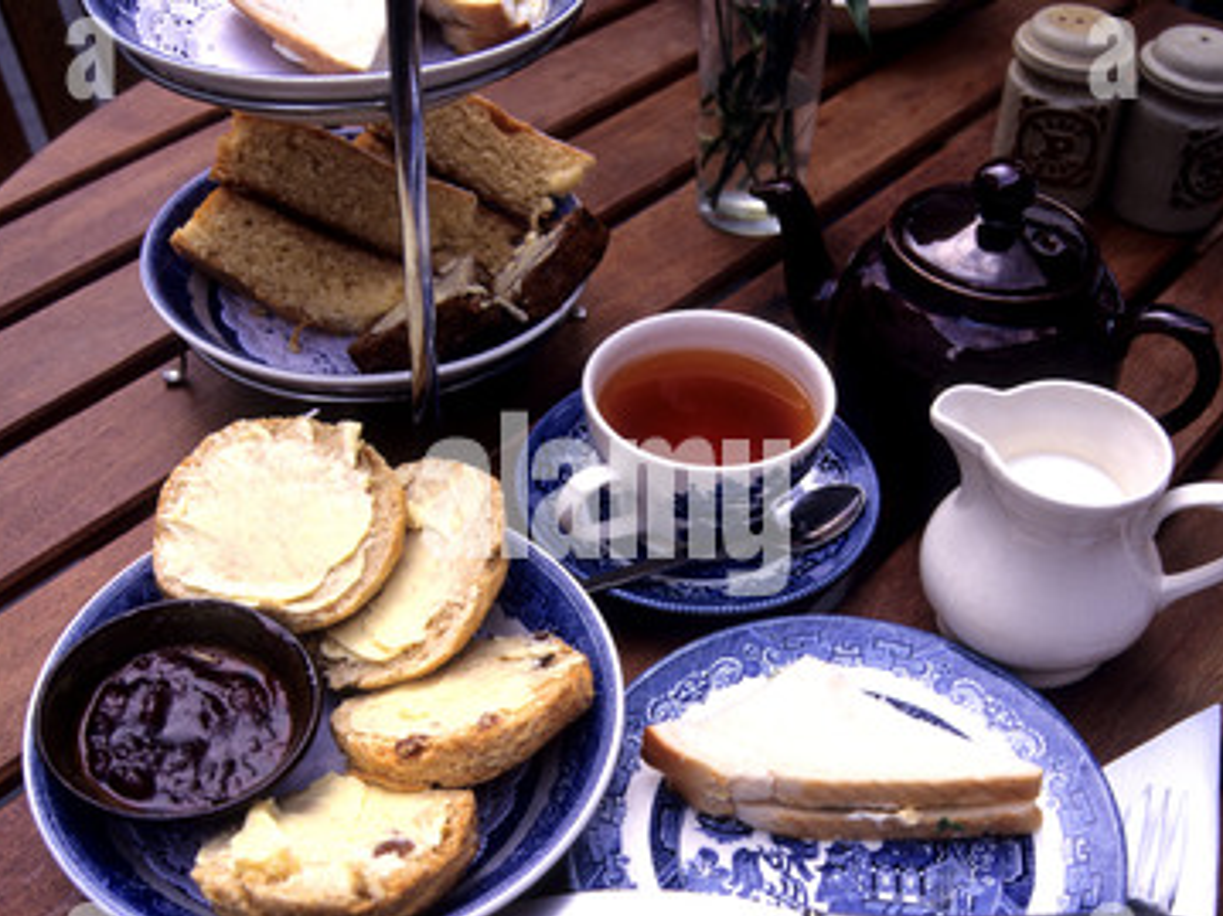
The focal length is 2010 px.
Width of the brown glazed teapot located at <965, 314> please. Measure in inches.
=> That'd be about 5.8 in.
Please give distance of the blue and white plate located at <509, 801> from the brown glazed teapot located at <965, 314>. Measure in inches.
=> About 9.2 in, straight-line.
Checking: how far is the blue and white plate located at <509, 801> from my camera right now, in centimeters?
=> Roughly 64.4 cm from the viewpoint.
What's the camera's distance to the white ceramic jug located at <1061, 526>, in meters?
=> About 0.649 m.
